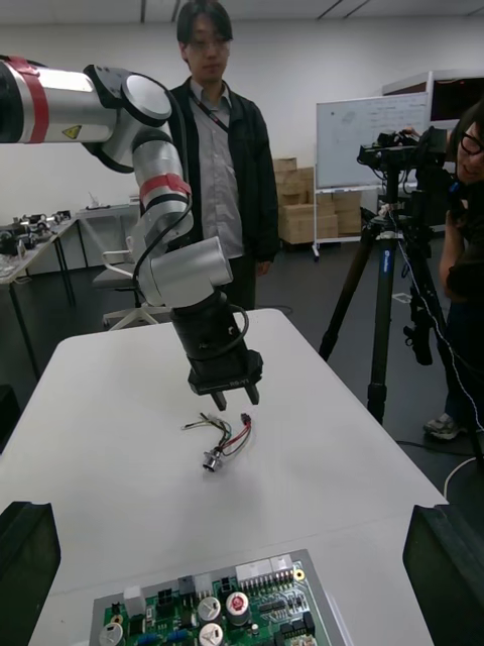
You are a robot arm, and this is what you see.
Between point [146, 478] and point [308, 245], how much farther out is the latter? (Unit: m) 4.33
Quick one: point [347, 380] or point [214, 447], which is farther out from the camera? point [347, 380]
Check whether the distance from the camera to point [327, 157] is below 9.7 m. Yes.
